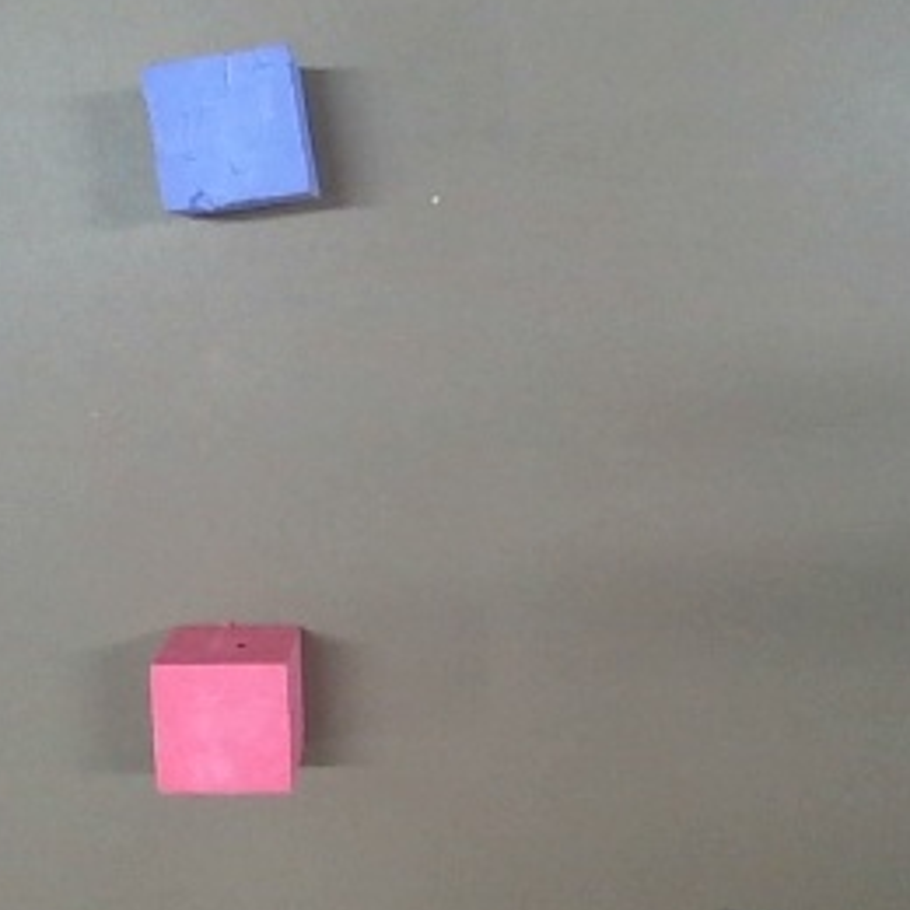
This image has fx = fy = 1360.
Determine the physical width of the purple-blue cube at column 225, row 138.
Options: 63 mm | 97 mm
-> 63 mm
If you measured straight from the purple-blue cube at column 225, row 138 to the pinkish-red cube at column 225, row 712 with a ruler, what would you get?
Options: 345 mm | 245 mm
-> 245 mm
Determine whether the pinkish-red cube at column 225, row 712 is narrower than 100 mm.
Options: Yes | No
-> Yes
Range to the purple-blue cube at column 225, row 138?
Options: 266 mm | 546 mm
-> 546 mm
